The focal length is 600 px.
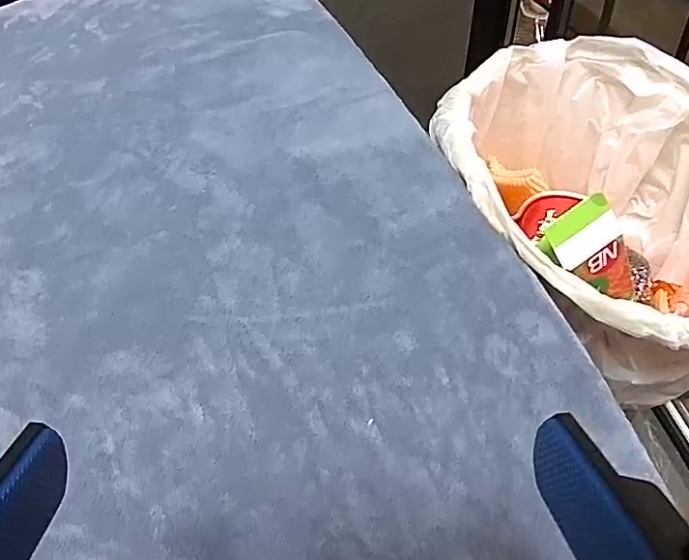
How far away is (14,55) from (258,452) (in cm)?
36.4

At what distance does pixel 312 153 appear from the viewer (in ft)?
1.052

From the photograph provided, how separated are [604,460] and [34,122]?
36.7 centimetres

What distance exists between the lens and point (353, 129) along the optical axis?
33.4 centimetres

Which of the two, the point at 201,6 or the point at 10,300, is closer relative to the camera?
the point at 10,300

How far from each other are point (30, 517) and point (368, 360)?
0.570ft

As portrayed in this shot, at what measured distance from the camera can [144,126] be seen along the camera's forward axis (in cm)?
33.2

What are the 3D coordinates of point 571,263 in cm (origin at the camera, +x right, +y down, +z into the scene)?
(11.4, -0.7, 28.5)

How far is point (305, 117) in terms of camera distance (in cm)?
33.9

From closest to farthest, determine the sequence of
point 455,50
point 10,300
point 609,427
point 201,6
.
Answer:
point 609,427 < point 10,300 < point 201,6 < point 455,50

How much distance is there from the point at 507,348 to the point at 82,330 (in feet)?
0.625

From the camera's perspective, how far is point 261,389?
240mm

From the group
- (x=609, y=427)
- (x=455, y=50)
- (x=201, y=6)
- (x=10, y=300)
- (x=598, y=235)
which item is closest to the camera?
(x=609, y=427)

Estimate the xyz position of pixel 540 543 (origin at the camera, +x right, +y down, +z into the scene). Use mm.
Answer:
(77, 102, 207)

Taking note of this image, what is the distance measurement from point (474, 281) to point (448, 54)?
0.952 metres

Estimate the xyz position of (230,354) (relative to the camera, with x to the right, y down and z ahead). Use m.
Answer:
(-0.048, 0.032, 0.248)

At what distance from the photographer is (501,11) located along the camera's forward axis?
107.0 centimetres

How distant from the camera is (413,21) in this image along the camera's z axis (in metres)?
1.004

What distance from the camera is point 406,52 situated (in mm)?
1057

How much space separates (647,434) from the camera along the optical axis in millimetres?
987

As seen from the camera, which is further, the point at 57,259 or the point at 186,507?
the point at 57,259

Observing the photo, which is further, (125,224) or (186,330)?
(125,224)

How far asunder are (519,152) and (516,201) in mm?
58
